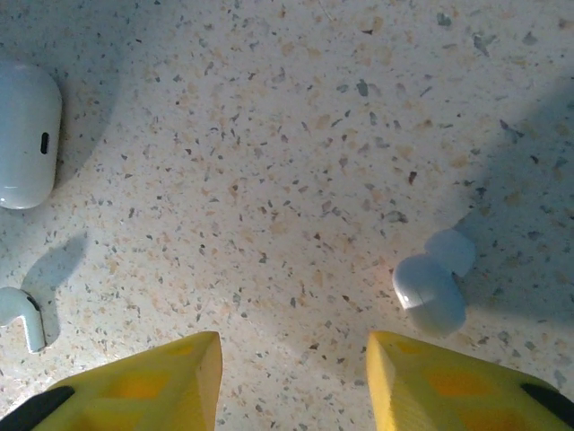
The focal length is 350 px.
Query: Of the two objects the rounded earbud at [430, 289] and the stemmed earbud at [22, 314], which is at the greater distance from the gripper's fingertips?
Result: stemmed earbud
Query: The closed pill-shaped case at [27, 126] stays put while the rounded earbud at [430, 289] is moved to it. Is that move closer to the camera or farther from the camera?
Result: farther
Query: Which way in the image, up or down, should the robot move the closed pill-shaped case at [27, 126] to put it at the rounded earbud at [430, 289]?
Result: down
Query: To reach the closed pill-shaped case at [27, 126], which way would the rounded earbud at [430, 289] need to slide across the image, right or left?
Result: left
